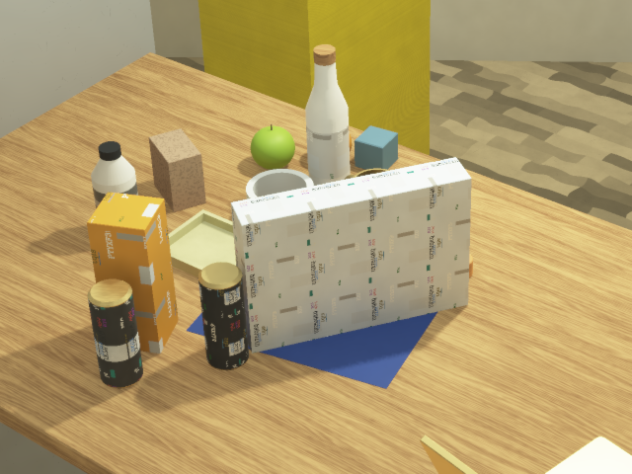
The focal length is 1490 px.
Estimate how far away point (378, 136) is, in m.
2.187
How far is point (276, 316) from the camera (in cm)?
184.3
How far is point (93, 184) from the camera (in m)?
2.031
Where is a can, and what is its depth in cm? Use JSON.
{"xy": [223, 315], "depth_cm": 178.6}
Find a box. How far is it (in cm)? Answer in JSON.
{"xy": [137, 261], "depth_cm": 179.2}
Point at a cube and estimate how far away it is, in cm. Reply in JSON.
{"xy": [375, 148], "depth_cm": 216.9}
